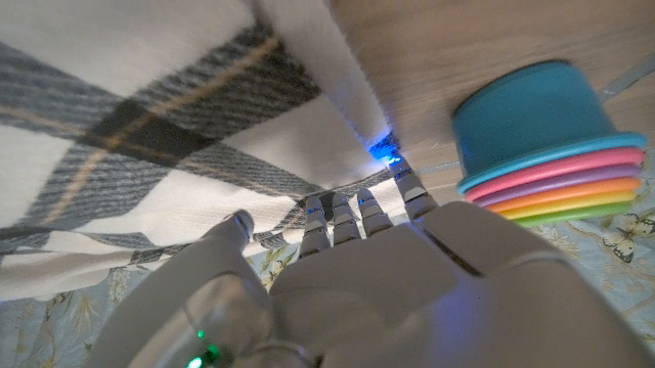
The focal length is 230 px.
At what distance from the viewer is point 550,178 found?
10.0 centimetres

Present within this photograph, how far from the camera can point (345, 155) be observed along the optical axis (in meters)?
0.168

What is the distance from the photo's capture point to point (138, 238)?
214 millimetres

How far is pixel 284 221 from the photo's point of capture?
249mm

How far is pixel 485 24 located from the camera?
8.6 centimetres

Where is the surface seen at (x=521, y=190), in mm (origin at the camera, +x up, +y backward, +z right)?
(0, -106, 93)

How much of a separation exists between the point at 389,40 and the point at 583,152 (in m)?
0.091

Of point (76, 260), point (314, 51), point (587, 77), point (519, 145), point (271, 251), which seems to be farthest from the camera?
point (271, 251)

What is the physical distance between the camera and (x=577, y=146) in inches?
3.66

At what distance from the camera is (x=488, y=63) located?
0.107m

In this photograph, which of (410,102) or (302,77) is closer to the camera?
(302,77)

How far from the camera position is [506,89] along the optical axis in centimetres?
11.5

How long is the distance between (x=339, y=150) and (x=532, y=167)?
101 mm

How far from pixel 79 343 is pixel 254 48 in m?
0.923

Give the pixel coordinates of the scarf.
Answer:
(154, 133)

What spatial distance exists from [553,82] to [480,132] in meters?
0.034

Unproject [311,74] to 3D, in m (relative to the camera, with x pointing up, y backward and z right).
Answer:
(0.043, -0.092, -0.004)

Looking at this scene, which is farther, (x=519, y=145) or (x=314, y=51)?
(x=519, y=145)
